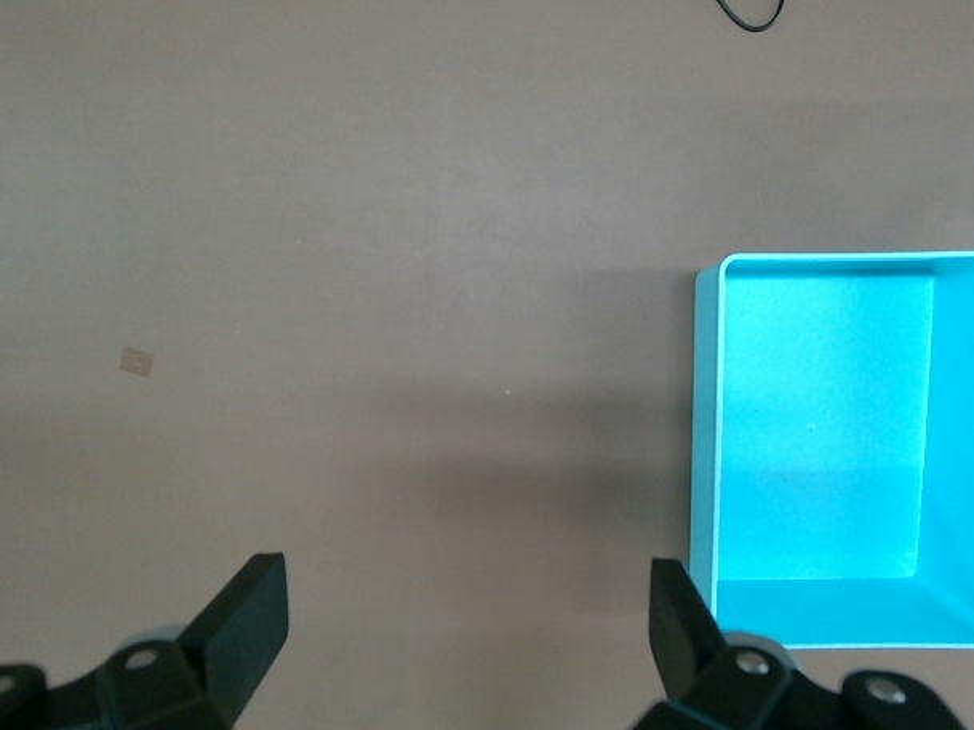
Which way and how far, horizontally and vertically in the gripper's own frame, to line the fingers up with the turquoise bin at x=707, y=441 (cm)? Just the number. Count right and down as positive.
+17.3, +5.7
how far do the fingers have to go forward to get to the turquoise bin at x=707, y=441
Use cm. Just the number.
34.3
